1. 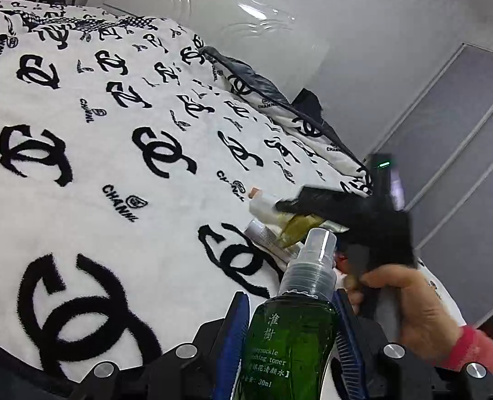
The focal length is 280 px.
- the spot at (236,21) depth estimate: 66.6 inches
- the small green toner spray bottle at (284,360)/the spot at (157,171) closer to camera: the small green toner spray bottle at (284,360)
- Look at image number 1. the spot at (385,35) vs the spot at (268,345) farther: the spot at (385,35)
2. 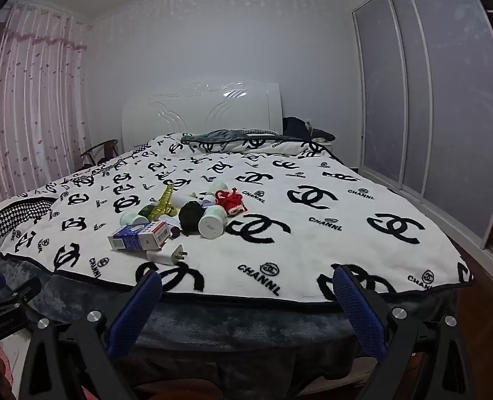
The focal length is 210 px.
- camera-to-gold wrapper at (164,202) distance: 18.6 inches
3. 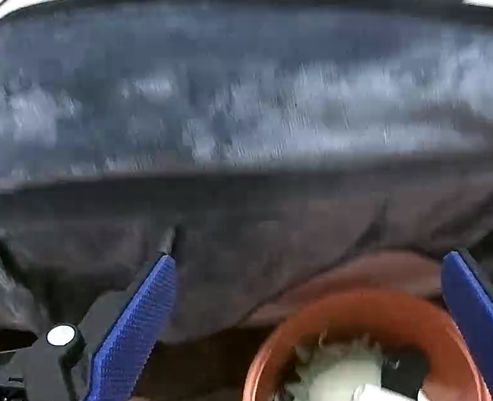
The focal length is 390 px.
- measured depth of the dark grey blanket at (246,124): 6.4 inches
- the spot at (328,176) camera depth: 7.1 inches
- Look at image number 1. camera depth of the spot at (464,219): 61.3 inches
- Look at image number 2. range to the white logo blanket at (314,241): 12.9 inches
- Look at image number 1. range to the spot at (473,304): 49.7 inches
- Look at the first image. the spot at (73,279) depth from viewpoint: 6.5 inches
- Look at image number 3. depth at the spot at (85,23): 6.6 inches
